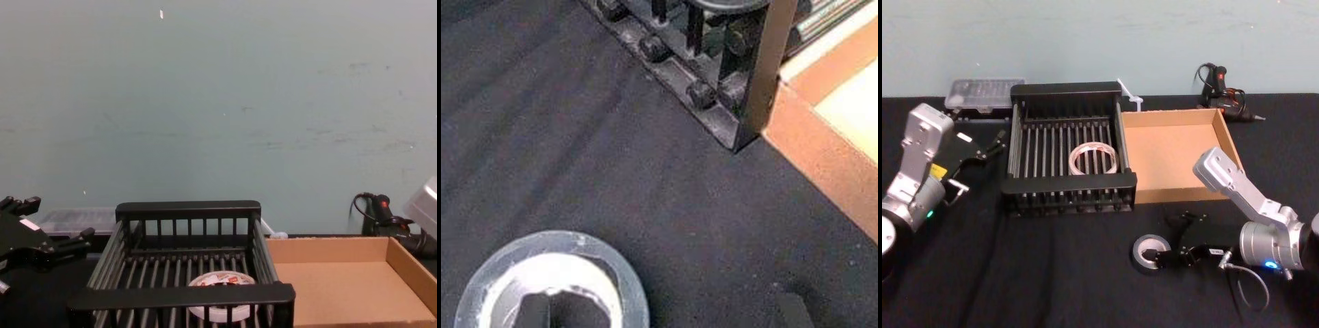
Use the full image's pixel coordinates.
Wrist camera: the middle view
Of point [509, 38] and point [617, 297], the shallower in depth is point [617, 297].
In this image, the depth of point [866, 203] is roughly 19.4 centimetres.
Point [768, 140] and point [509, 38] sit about 12.7 centimetres from each other.
